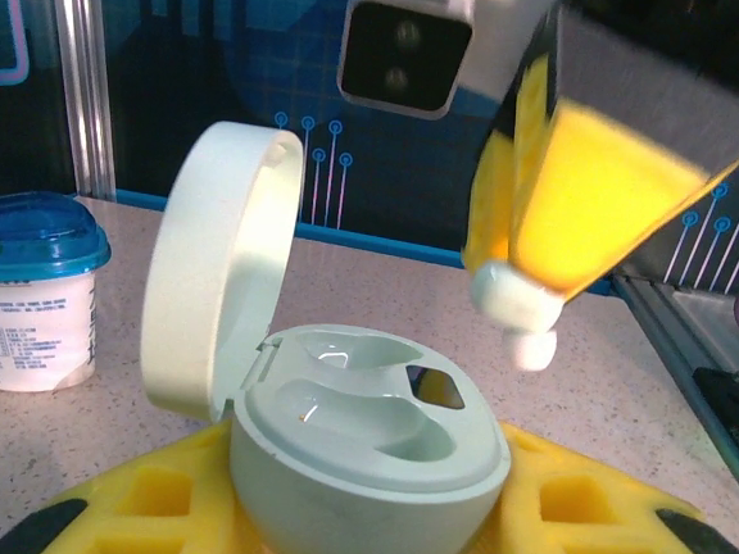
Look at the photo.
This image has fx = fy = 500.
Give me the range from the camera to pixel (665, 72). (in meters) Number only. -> 0.119
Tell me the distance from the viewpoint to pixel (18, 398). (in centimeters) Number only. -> 31.6
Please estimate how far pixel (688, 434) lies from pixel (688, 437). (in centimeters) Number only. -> 0.4
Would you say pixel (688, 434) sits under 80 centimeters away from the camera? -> Yes.
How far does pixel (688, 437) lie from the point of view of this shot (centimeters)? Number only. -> 36.6
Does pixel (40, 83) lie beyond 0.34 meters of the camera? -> Yes.
